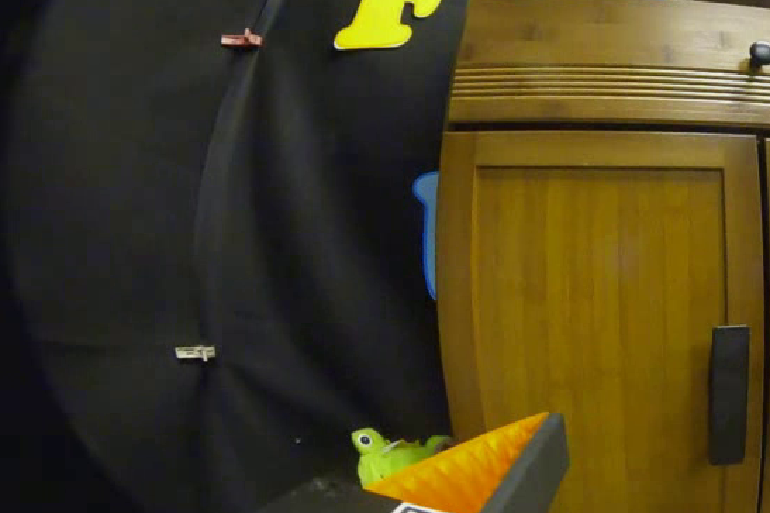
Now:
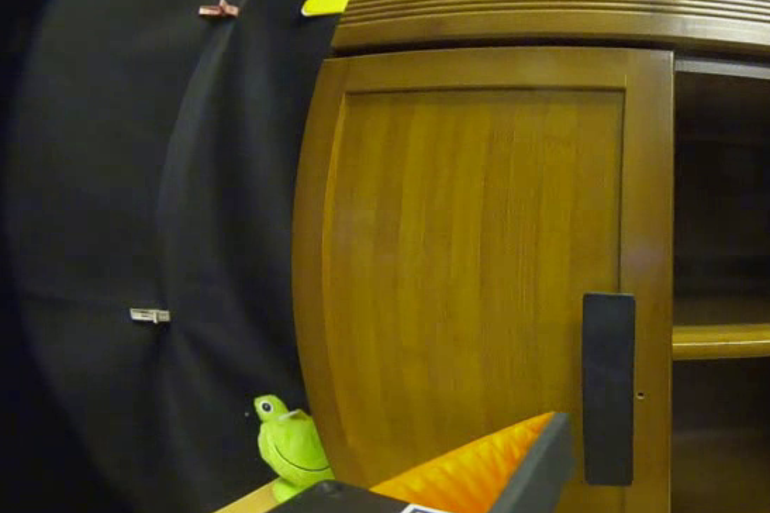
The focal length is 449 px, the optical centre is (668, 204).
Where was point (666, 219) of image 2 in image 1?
[760, 268]
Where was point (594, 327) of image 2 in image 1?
[721, 353]
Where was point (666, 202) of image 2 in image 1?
[759, 255]
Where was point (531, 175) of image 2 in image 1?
[657, 239]
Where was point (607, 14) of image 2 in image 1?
[703, 103]
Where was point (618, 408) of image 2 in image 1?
[736, 408]
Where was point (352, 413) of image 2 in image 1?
hidden
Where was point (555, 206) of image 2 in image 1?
[677, 263]
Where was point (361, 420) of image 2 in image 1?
hidden
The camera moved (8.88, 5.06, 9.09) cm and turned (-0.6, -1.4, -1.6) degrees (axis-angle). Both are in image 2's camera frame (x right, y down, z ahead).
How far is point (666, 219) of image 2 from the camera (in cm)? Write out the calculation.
Match in image 1: (760, 268)
Lens distortion: too large to triangulate
Depth ≈ 29.1 cm
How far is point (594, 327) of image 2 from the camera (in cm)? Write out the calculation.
Match in image 1: (721, 353)
Lens distortion: too large to triangulate
Depth ≈ 25.0 cm
